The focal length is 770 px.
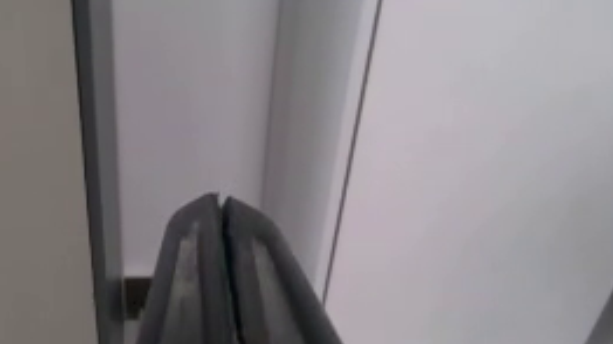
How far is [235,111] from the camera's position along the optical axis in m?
0.83

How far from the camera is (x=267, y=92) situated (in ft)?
2.71

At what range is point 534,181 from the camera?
61.6 cm

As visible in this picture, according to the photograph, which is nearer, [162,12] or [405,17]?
[405,17]

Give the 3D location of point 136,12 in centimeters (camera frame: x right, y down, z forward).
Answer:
(-16.6, -15.4, 74.8)

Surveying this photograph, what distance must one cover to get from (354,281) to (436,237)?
74mm

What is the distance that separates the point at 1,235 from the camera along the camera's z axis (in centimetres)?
55.0

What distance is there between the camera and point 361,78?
548mm

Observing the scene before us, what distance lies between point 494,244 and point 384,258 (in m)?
0.09

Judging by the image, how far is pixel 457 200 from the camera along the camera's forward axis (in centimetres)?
61.5

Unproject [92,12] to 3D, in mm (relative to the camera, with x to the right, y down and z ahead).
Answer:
(-137, -102, 488)

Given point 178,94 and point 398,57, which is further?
point 178,94

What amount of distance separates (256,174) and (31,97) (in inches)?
16.27

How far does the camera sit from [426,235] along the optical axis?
631 millimetres

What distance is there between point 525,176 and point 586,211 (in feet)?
0.22

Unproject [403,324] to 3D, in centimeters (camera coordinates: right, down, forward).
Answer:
(8.2, 13.3, 68.3)

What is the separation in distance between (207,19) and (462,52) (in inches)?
12.08

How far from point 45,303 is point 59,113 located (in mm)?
178

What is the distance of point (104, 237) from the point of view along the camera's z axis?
1.884ft

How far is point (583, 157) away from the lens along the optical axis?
2.004ft
